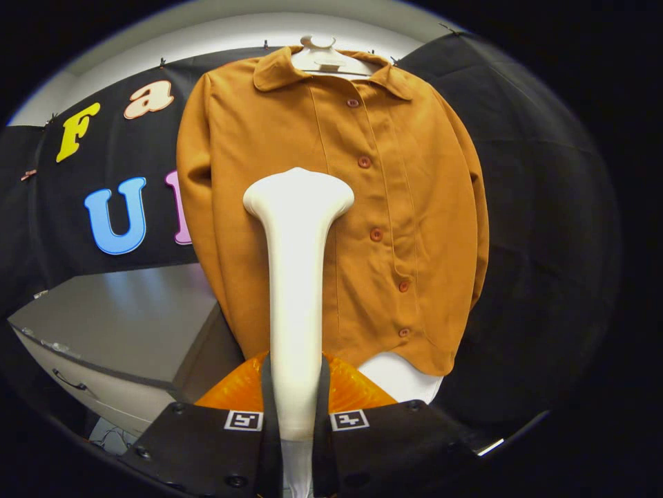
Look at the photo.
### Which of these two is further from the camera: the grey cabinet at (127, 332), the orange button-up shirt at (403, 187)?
The orange button-up shirt.

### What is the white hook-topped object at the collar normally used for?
Hanging up clothes

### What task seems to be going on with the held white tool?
Steaming a hanging garment

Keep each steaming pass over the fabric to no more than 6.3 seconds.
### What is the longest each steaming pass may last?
6.3 seconds

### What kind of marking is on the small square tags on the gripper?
Black-and-white fiducial marker patterns

